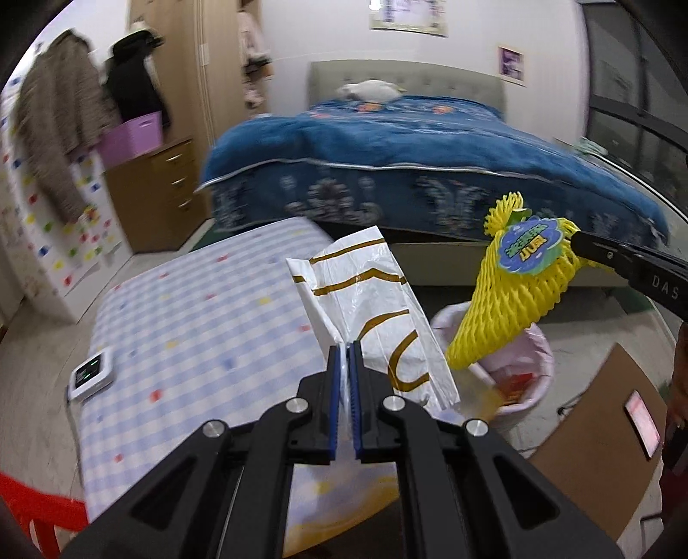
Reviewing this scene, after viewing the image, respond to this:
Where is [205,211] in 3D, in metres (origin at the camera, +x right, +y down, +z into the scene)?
(-0.901, -0.518, 1.511)

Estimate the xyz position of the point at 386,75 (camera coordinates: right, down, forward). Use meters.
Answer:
(0.382, -1.906, 1.760)

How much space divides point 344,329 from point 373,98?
2.127 m

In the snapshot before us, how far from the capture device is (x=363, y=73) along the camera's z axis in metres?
1.764

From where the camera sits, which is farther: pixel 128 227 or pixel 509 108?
pixel 509 108

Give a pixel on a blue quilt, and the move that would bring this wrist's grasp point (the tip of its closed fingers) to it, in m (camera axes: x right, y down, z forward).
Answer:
(409, 142), offset (0.149, -0.370, 0.390)

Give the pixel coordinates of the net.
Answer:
(511, 293)

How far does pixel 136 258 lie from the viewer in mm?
1285

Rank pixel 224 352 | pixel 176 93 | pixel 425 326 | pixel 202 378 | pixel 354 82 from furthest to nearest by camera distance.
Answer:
pixel 354 82 > pixel 176 93 > pixel 224 352 > pixel 202 378 > pixel 425 326

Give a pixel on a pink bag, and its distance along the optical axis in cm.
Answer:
(533, 379), 40.7 cm

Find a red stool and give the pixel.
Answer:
(34,503)

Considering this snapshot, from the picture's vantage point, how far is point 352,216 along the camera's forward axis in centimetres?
62.9

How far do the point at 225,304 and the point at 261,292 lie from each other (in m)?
0.052

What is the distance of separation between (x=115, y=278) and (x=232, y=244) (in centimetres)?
135.4

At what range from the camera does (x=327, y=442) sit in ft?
0.220

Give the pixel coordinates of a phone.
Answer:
(640, 413)

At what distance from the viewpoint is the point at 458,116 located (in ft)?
5.037

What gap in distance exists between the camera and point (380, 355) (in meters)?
0.122

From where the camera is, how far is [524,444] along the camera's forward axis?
499mm

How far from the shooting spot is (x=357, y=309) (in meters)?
0.135

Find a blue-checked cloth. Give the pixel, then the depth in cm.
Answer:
[193,313], 32.0 cm

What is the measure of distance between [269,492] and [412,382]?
3.38 inches

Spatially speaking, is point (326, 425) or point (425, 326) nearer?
point (326, 425)
